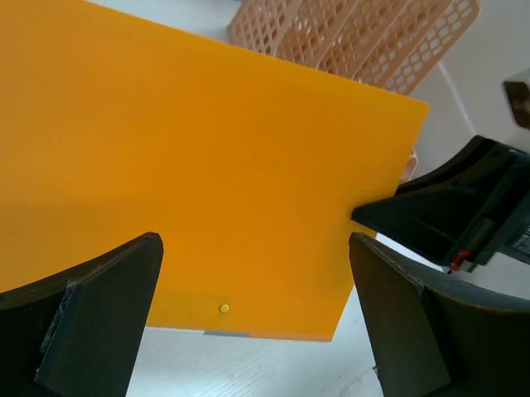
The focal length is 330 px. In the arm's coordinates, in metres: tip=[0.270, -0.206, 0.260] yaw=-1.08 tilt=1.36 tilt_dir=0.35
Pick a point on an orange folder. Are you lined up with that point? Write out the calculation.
Orange folder: at (142, 126)
Where the gripper would land, going straight down: (170, 282)
Gap right in the picture ≈ -0.048 m
Gap up in the picture ≈ 0.087 m
Picture right, in the arm's axes = (cos(yaw), sin(yaw)) = (cos(-1.08), sin(-1.08)) = (0.471, -0.882)
Picture up, in the arm's axes = (-sin(yaw), cos(yaw)) = (0.882, 0.471)
Move = gap right * picture right + gap up * picture up = -0.048 * (0.471, -0.882) + 0.087 * (0.882, 0.471) = (0.054, 0.083) m
Target = tip + move = (0.270, -0.206) + (0.054, 0.083) = (0.324, -0.123) m
Distance to move = sqrt(0.054^2 + 0.083^2) = 0.099 m
Lined up (within 0.02 m)? 0.099 >= 0.02, so no
